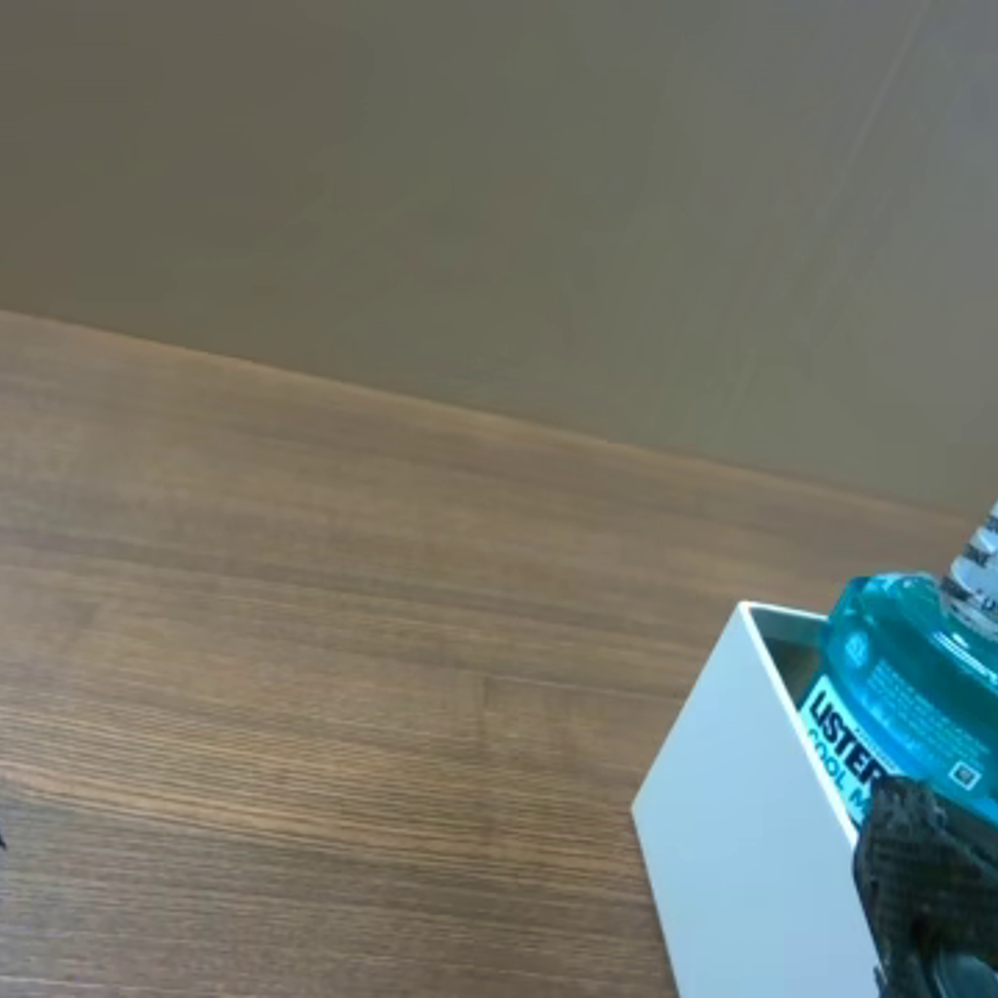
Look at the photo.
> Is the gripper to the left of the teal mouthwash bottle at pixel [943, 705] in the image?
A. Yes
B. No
A. Yes
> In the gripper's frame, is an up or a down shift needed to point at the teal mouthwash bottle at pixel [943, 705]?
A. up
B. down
B. down
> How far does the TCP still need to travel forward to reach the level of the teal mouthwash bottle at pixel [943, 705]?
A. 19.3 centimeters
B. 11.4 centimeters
B. 11.4 centimeters
